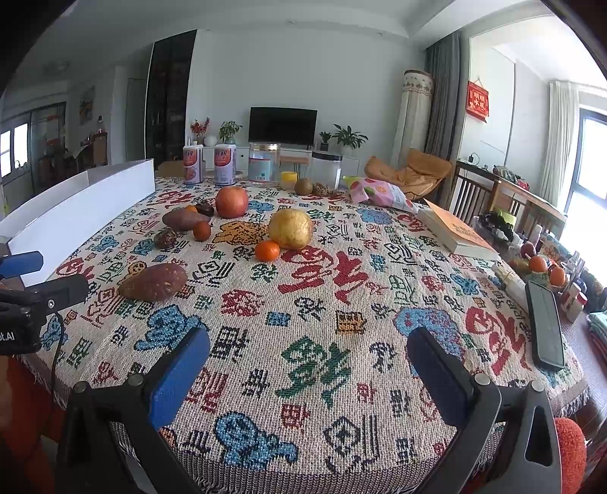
Query: Say the depth of pixel (397, 185).
Options: 178 cm | 354 cm
Result: 178 cm
Query: Range to pixel (236, 105)?
Options: 819 cm | 454 cm | 1476 cm | 252 cm
Result: 252 cm
Query: Say whether pixel (341, 107) is located less than 480 cm from the camera that shot this.
Options: Yes | No
Result: Yes
Query: Is it the case that pixel (305, 155) lies farther from the camera than pixel (418, 322)?
Options: No | Yes
Result: Yes
Query: So how far is pixel (236, 105) from pixel (418, 322)?
Options: 152 cm | 70 cm | 331 cm | 720 cm
Result: 331 cm
Query: Estimate how far from the lens pixel (407, 93) is.
Options: 93 cm | 317 cm | 140 cm | 211 cm
Result: 211 cm
Query: Measure how far pixel (407, 93) and pixel (305, 155) are from each other.
Options: 20 cm | 40 cm | 155 cm | 79 cm
Result: 155 cm
Query: distance from camera to pixel (273, 79)?
Options: 233 cm | 145 cm | 90 cm | 375 cm
Result: 233 cm
